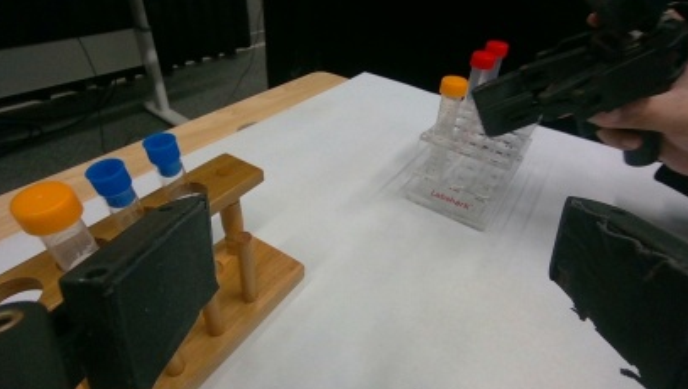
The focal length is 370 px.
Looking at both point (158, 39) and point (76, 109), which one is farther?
point (158, 39)

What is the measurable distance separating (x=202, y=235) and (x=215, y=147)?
36.0cm

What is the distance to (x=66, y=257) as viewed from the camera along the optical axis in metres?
0.159

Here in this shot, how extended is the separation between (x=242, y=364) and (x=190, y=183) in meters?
0.115

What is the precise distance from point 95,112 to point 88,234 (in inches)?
77.07

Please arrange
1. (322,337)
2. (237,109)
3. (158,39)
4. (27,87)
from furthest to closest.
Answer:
(158,39), (27,87), (237,109), (322,337)

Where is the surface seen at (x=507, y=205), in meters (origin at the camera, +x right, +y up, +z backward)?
(0.166, -0.011, -0.368)

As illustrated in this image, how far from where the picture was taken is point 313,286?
274 mm

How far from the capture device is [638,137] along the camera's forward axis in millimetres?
274

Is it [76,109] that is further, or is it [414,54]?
[76,109]

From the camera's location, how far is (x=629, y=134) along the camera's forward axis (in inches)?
10.79

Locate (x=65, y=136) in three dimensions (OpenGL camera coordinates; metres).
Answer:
(-1.199, 0.251, -1.582)

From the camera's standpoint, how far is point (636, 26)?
0.239m

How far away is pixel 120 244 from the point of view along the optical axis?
0.066m

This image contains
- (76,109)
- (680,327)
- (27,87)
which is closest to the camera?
(680,327)

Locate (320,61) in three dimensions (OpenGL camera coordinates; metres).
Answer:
(-0.100, 0.562, -1.562)

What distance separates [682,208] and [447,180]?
10.56 inches

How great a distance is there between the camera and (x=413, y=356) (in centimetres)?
23.5

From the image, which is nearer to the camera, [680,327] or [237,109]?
[680,327]

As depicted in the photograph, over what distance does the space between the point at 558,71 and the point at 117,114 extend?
1.944m

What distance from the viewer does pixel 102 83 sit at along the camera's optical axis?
6.308 ft

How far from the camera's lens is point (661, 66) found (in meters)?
0.230

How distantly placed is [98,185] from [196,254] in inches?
4.47
